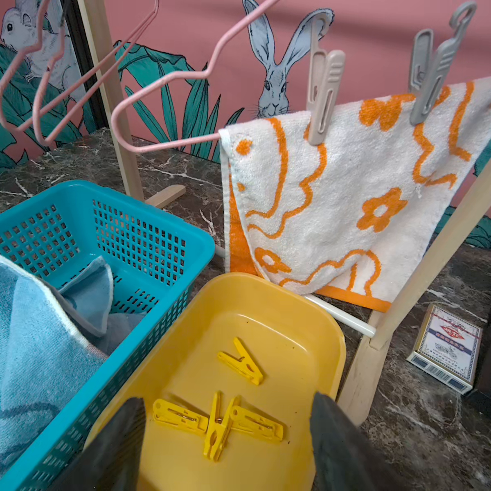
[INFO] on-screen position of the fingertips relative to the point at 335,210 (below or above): below
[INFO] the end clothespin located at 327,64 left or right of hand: right
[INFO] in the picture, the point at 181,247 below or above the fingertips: above
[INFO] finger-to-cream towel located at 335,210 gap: 21.8 cm
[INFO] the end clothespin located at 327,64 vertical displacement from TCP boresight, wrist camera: 11.1 cm up
